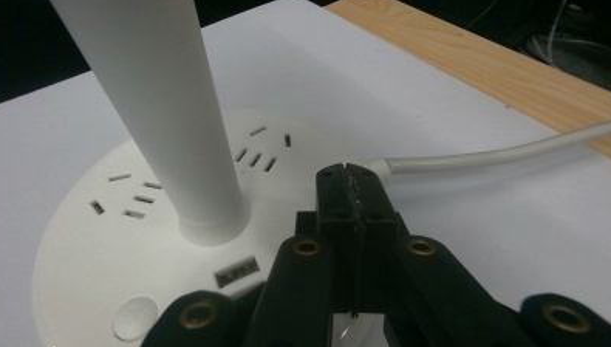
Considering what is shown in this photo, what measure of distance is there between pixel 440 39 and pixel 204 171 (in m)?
0.27

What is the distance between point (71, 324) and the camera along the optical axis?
92 mm

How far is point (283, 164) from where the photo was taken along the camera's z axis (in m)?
0.13

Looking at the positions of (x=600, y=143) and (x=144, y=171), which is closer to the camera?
(x=144, y=171)

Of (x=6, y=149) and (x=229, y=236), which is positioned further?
(x=6, y=149)

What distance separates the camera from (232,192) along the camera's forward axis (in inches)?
3.94

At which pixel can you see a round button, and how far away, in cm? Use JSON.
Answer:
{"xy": [136, 318], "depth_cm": 9.3}

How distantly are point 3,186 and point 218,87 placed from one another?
0.12 meters

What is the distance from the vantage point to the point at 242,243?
0.11 meters

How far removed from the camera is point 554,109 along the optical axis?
0.23 m

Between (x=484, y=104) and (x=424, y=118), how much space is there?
4.1 centimetres

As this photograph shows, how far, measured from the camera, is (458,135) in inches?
7.13

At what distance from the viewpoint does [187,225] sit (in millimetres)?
103

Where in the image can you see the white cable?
[508,151]

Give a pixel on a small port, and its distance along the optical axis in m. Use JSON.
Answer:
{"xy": [237, 273], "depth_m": 0.100}

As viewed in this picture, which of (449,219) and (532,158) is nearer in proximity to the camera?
(449,219)

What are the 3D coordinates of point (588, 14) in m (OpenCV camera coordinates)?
(1.182, -0.662, 1.390)

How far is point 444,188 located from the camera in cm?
15.6

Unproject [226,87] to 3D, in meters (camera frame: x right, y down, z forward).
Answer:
(-0.049, -0.053, 0.210)

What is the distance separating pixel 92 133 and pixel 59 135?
0.02 m
